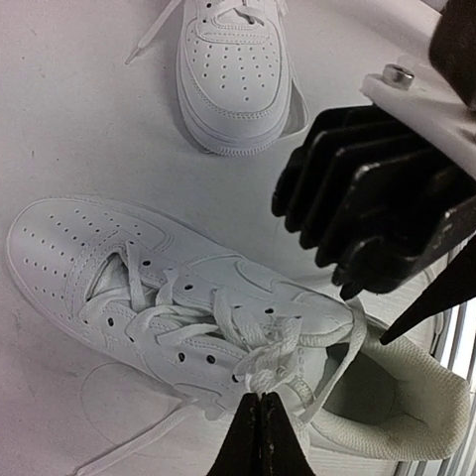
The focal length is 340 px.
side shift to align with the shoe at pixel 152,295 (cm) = left by 5
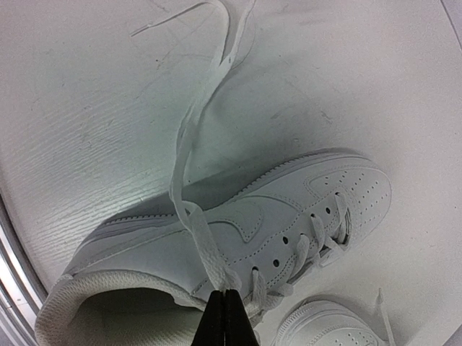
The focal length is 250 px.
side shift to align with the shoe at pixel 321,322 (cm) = right by 9
